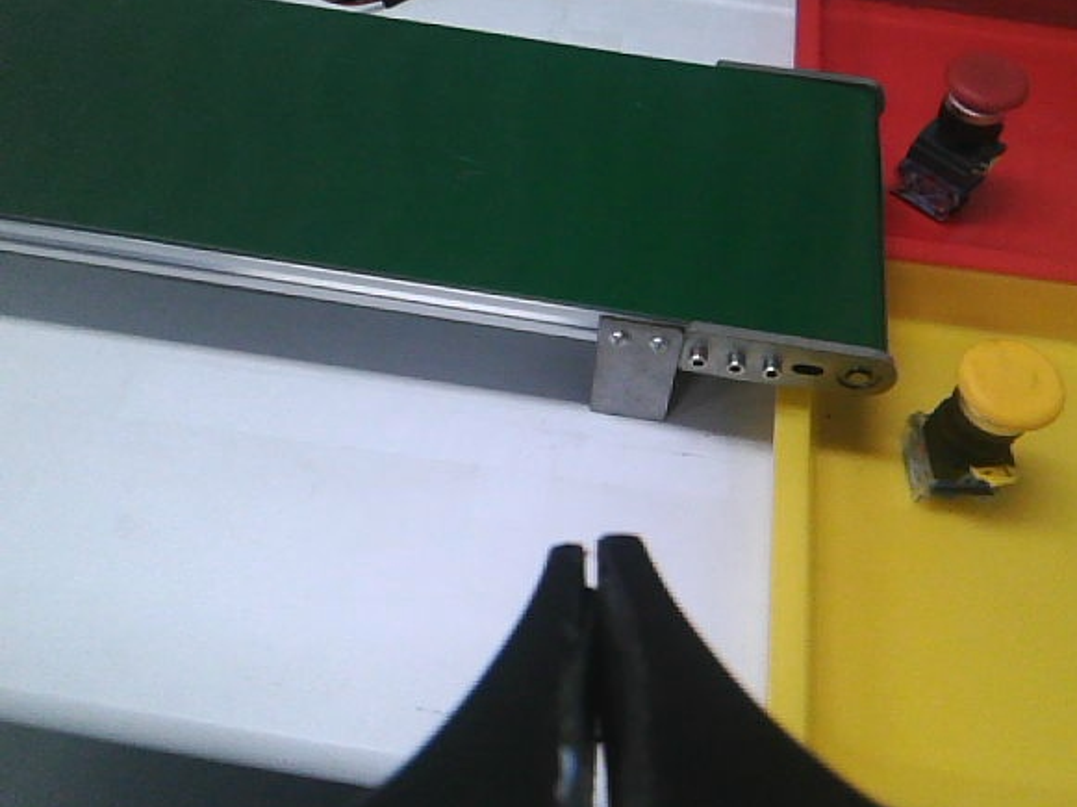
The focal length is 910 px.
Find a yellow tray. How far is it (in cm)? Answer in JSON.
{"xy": [977, 653], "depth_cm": 35.0}
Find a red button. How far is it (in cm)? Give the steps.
Pixel: (987, 82)
Edge pixels: (948, 84), (1027, 84)
Size in the image = 1027 - 948 = 79 px
True size ≈ 3.5 cm
Depth = focal length × true size / size in the image = 910 × 3.5 / 79 = 40.3 cm
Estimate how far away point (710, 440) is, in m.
0.40
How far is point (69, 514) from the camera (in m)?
0.36
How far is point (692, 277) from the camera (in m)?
0.36
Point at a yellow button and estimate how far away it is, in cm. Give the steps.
Pixel: (1011, 388)
Edge pixels: (959, 387), (1063, 387)
Size in the image = 1063 - 959 = 104 px
True size ≈ 3.6 cm
Depth = focal length × true size / size in the image = 910 × 3.6 / 104 = 31.5 cm
